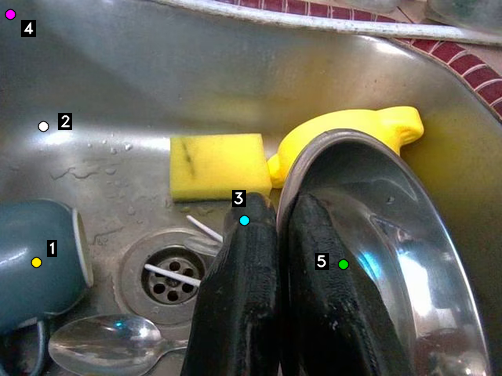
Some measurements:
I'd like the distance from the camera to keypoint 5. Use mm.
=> about 65 millimeters
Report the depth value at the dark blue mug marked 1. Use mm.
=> about 163 millimeters
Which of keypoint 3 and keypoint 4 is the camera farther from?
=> keypoint 4
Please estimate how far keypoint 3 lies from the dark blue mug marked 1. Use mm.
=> about 142 millimeters
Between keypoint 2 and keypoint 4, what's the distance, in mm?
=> about 87 millimeters
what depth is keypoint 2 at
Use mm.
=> about 275 millimeters
